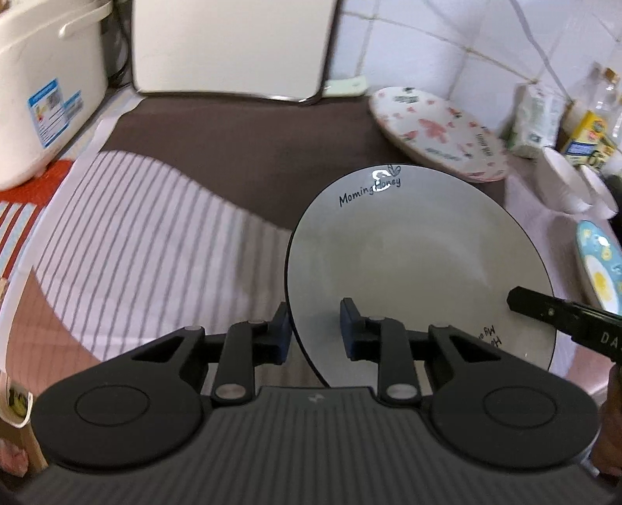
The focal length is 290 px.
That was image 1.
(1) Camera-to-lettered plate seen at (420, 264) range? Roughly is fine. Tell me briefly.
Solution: About 19 cm.
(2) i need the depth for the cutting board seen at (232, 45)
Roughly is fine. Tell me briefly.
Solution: It's roughly 28 cm from the lens.
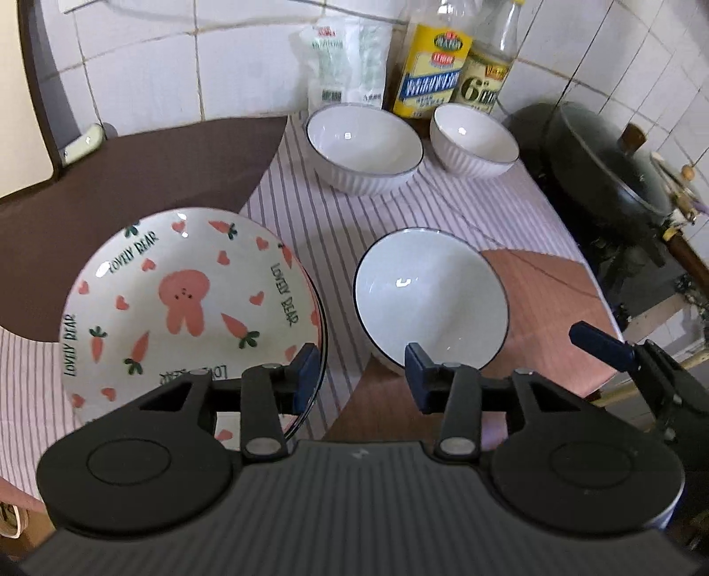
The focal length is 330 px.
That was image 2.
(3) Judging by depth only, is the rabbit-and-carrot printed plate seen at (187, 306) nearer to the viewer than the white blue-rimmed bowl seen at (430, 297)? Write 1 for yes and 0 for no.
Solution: 1
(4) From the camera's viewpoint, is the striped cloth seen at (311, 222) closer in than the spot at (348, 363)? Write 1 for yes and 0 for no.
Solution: 0
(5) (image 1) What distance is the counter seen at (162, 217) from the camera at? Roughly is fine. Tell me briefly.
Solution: Roughly 21 cm from the viewpoint.
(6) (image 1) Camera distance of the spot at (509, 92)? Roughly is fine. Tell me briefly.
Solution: Roughly 35 cm from the viewpoint.
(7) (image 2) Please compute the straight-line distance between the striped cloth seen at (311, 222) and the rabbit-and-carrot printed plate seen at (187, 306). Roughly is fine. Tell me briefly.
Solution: Close to 14 cm.
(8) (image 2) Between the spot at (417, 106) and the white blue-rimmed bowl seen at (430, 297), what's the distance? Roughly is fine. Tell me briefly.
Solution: I get 26 cm.
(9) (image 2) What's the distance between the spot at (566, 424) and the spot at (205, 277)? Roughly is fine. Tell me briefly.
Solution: Approximately 25 cm.
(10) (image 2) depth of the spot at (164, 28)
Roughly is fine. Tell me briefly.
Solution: The spot at (164, 28) sits about 24 cm away.
